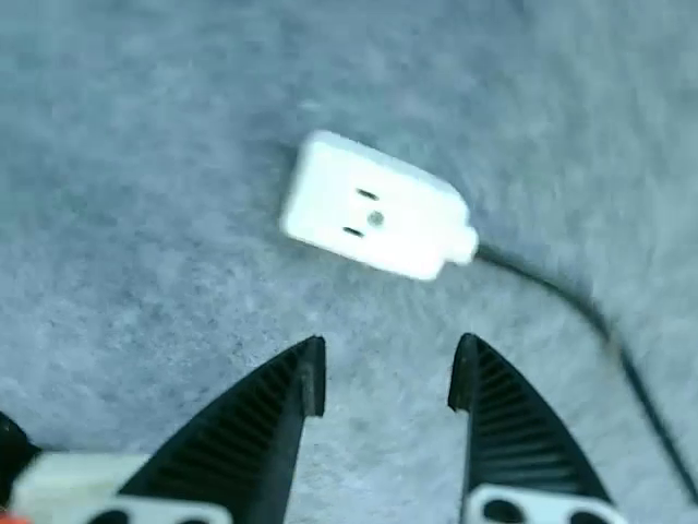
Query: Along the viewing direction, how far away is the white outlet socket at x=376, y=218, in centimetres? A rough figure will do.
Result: 15cm.
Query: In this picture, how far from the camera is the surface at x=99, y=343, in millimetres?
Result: 183mm.
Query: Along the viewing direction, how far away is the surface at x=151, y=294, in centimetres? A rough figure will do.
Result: 17cm.
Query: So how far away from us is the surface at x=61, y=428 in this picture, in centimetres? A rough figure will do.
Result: 20cm.
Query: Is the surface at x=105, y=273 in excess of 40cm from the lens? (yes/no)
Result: No.
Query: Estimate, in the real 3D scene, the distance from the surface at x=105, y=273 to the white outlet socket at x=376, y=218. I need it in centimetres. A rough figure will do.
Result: 10cm.
